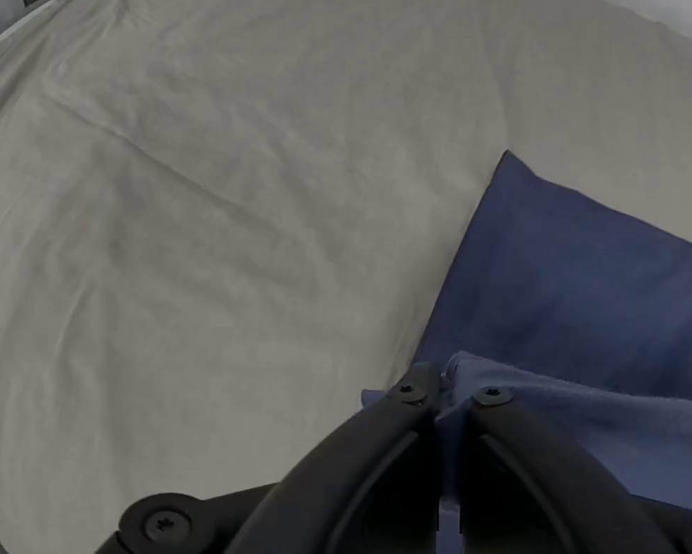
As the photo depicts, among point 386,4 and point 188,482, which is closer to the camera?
point 188,482

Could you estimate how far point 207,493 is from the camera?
0.204m

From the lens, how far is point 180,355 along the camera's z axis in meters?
0.240

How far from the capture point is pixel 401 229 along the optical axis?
0.897ft

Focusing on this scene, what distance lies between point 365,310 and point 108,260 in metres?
0.191

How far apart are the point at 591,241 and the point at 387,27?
0.340 m

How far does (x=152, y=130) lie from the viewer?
0.327m

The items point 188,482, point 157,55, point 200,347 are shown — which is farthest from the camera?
point 157,55

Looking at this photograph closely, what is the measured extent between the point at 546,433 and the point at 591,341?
19.2 centimetres

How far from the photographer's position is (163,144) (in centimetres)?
31.8

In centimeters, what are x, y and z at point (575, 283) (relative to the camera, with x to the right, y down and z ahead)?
(15.5, 1.0, 24.4)

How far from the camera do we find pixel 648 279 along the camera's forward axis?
0.790ft

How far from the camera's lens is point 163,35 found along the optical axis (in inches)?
15.95

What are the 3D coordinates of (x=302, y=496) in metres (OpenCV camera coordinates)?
(-0.009, 0.038, 0.064)

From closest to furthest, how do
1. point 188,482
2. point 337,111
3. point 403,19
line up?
point 188,482 < point 337,111 < point 403,19

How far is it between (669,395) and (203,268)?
12.63 inches

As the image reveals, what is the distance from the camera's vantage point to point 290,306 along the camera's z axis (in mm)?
252

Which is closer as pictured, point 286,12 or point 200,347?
point 200,347

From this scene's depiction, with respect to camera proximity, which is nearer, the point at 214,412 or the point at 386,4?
the point at 214,412

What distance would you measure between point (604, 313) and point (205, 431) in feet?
0.858

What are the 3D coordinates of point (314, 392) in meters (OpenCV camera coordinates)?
(-0.020, 0.066, 0.228)

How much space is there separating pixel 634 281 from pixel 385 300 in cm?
18.4

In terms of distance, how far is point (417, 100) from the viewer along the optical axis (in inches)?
13.29
